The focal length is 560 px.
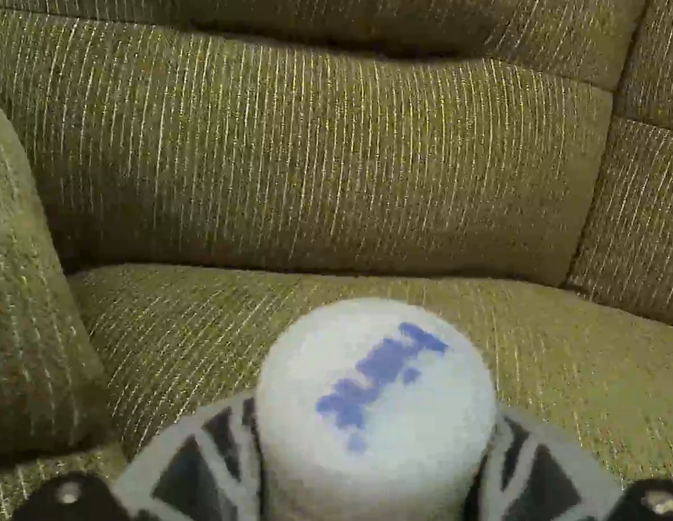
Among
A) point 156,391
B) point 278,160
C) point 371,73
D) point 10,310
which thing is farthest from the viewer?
point 371,73

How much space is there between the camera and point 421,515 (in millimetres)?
79

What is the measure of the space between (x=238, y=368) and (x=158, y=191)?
0.603 ft

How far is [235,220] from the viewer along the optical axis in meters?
0.471

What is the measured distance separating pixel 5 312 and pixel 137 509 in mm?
148

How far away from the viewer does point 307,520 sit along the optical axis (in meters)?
0.081

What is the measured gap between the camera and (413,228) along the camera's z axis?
50.8cm

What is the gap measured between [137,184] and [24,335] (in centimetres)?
27.5

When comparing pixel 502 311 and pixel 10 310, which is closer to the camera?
pixel 10 310

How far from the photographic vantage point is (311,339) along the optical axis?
8.4 cm

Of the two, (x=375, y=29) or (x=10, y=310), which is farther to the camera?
(x=375, y=29)

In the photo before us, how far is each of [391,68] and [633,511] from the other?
1.585ft

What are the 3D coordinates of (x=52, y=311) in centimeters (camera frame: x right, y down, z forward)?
(-10.6, 1.9, 20.5)

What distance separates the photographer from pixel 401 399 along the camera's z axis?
0.257 ft

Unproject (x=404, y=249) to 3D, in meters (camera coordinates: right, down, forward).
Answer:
(0.063, -0.010, 0.515)

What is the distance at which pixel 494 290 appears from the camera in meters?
0.535

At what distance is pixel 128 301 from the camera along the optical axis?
0.407 metres

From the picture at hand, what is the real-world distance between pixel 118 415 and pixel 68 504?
10.11 inches

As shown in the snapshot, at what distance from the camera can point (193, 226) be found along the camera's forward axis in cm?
46.9

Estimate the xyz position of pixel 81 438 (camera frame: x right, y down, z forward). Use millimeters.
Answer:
(-102, 71, 219)

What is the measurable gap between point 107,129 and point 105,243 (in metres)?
0.094

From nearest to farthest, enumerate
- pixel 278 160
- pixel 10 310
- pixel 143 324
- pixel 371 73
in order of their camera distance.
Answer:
pixel 10 310 < pixel 143 324 < pixel 278 160 < pixel 371 73

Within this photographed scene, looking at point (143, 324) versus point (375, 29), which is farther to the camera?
point (375, 29)
